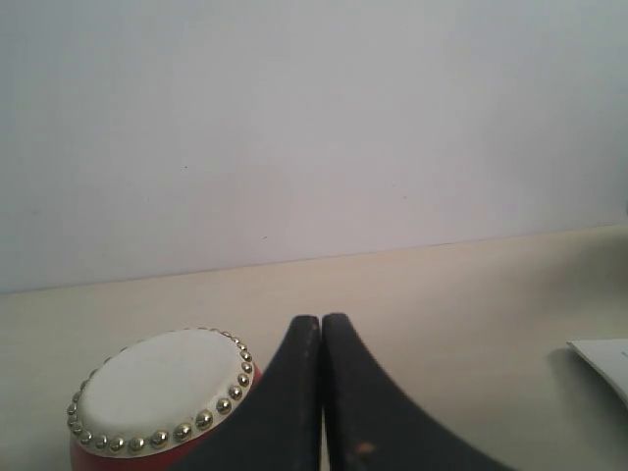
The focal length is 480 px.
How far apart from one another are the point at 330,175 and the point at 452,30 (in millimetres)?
229

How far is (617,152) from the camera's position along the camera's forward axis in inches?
25.96

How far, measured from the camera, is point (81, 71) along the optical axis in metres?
0.577

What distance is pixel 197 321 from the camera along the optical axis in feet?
1.919

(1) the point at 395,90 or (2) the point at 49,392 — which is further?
(1) the point at 395,90

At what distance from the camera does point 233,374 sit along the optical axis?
0.299 metres

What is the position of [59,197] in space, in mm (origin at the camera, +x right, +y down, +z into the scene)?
(-331, -27, 638)

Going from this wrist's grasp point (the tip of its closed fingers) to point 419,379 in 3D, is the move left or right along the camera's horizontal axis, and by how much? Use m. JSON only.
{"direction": "right", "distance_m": 0.097}

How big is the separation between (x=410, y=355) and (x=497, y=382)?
0.082m

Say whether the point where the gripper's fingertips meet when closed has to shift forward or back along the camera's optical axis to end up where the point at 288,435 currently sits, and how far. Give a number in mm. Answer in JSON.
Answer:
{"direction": "back", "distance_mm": 51}

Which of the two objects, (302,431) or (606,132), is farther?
(606,132)

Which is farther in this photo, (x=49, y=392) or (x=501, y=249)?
(x=501, y=249)

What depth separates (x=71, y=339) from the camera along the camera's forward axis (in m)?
0.582

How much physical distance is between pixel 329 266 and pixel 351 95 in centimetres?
23.6

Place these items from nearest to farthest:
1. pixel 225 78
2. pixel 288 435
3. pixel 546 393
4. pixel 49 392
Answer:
1. pixel 288 435
2. pixel 546 393
3. pixel 49 392
4. pixel 225 78

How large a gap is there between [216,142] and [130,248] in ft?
0.647

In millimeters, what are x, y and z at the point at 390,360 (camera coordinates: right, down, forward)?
(76, 140, 476)

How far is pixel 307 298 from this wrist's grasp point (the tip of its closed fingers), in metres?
0.490

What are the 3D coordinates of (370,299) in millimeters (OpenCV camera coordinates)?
(70, 99, 586)

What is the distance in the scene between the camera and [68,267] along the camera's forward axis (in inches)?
26.80

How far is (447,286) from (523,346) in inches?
5.35

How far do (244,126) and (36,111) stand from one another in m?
0.250

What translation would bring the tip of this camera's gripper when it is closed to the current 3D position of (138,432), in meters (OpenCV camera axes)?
(-0.098, 0.086, 0.153)

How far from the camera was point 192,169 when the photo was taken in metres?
0.633

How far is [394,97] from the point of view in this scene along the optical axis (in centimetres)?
61.0

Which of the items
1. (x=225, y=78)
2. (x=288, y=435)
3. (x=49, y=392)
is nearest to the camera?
(x=288, y=435)

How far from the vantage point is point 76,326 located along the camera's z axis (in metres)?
0.607
